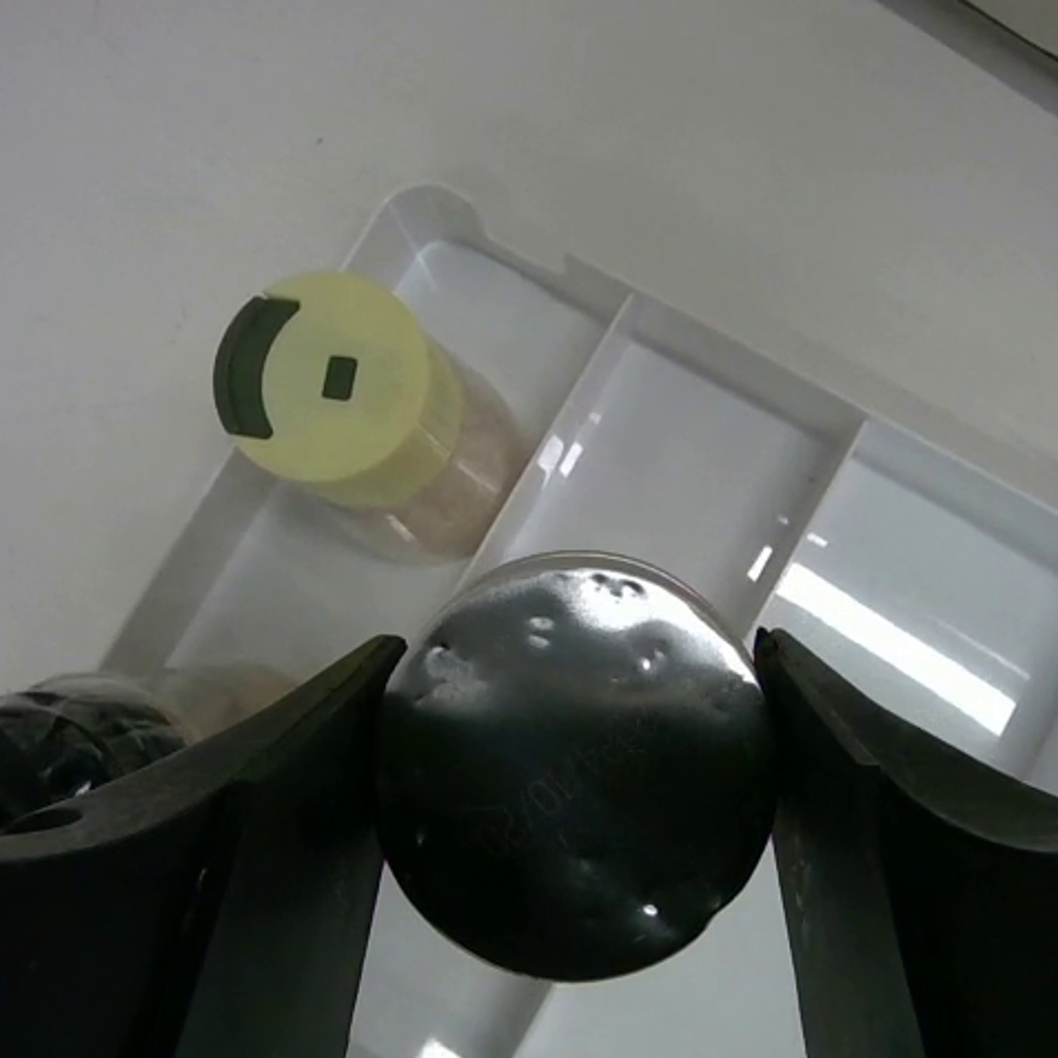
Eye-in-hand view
Query: width of the jar at (336, 393)?
Result: approximately 0.041 metres
